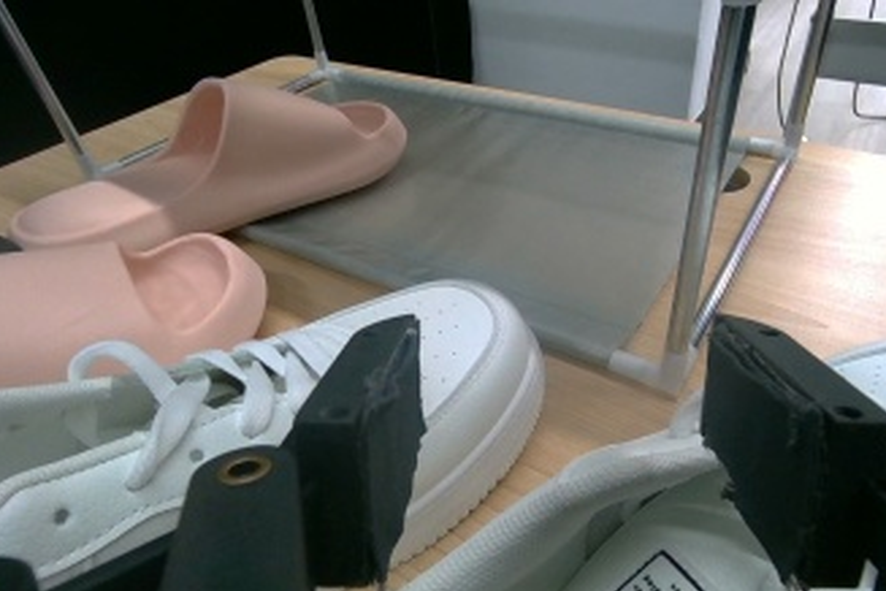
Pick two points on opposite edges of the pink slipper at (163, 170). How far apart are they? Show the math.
True size ≈ 24.0 cm
Endpoints: (14, 218), (379, 103)
Size in pixels = sqrt((379 - 14)^2 + (218 - 103)^2) = 383 px
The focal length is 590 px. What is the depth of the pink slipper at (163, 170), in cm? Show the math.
Distance = focal length * true size / size in pixels = 590 * 24.0 / 383 = 37.0 cm
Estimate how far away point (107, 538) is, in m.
0.14
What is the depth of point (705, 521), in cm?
15.9
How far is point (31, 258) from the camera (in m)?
0.26
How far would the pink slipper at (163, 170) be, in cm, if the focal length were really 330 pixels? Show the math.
Distance = focal length * true size / size in pixels = 330 * 24.0 / 383 = 20.7 cm
